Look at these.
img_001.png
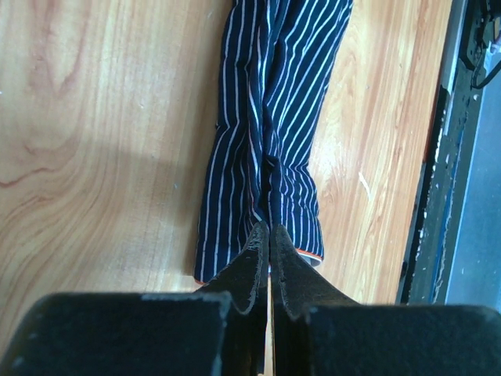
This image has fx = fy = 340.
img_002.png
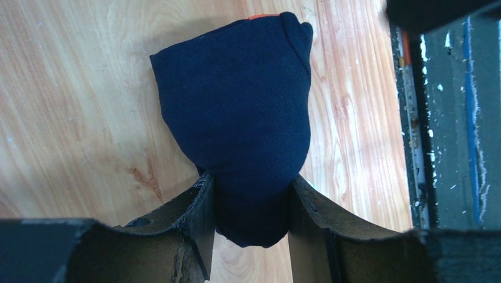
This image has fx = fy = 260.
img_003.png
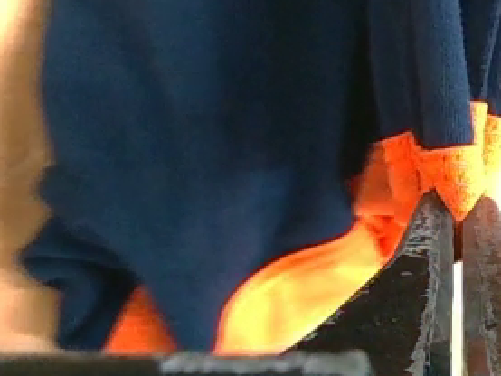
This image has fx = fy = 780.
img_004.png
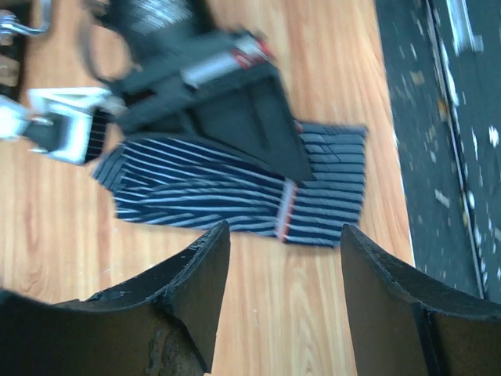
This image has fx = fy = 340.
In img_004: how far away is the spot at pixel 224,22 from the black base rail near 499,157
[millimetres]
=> Approximately 244 millimetres.
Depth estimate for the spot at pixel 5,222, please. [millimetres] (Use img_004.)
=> Estimated at 393 millimetres.
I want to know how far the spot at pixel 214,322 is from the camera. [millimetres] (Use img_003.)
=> Estimated at 193 millimetres.
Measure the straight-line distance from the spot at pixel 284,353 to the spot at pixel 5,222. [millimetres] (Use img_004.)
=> Approximately 335 millimetres.
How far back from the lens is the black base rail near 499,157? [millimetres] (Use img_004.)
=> I'd estimate 197 millimetres.
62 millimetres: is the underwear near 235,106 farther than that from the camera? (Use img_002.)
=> yes
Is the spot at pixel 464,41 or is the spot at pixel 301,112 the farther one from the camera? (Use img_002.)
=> The spot at pixel 464,41 is further.
